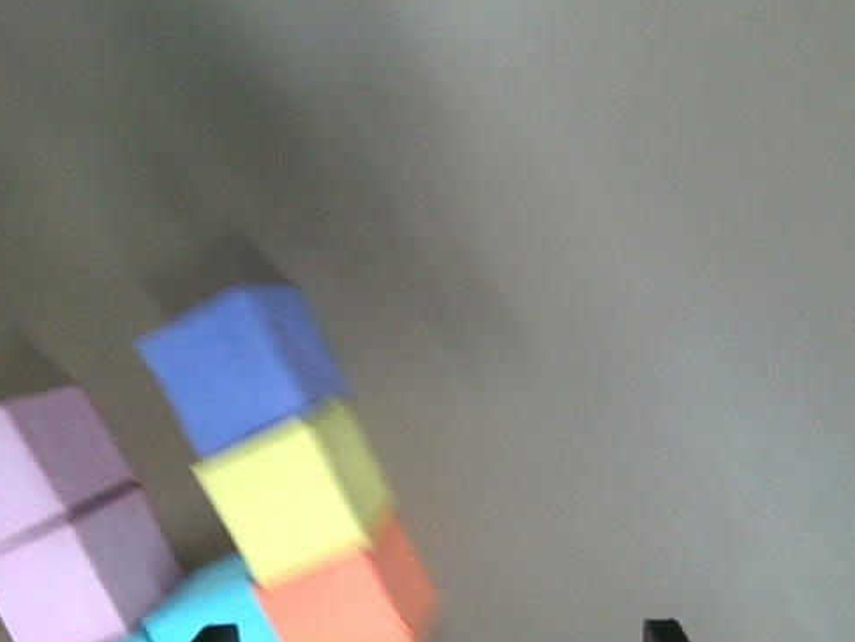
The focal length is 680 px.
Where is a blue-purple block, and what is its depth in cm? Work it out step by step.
Position in the image: (244, 364)
Opposite edges: (172, 402), (317, 326)
Apparent span = √((317 − 172)² + (402 − 326)²) = 164 px
Physical span ≈ 8.0 cm
Depth = focal length × physical span / apparent span = 680 × 8.0 / 164 = 33.2 cm
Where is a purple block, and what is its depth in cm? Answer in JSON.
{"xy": [32, 457], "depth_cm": 32.4}
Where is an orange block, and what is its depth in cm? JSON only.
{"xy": [353, 623], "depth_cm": 31.9}
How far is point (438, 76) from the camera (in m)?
0.337
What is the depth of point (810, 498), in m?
0.357
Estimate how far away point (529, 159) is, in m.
0.340
